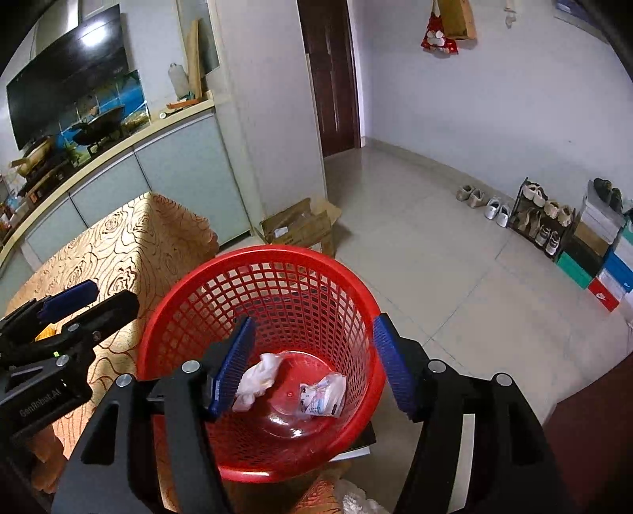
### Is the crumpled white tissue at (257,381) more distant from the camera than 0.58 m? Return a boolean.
False

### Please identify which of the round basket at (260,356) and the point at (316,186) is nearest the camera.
round basket at (260,356)

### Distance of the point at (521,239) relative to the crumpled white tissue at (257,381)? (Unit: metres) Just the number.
1.528

